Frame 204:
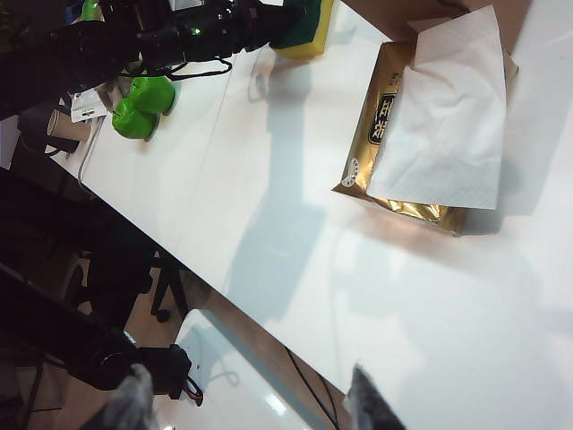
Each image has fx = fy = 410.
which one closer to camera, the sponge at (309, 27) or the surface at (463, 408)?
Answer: surface at (463, 408)
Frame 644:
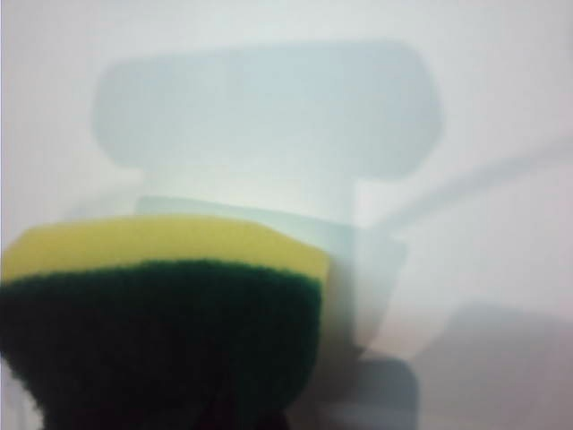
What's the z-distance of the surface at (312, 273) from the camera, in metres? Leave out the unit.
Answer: 0.09
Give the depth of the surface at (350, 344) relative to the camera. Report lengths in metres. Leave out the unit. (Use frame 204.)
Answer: 0.37
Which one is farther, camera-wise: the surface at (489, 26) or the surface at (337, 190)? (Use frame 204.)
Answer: surface at (337, 190)
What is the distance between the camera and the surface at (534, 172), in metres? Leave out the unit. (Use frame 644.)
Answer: 0.07
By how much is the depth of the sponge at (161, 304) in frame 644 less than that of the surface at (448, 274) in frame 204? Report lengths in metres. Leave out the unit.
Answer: 0.23
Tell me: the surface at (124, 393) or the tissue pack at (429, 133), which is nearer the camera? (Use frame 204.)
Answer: surface at (124, 393)
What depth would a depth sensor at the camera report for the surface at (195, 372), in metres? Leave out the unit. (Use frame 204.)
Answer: 0.55
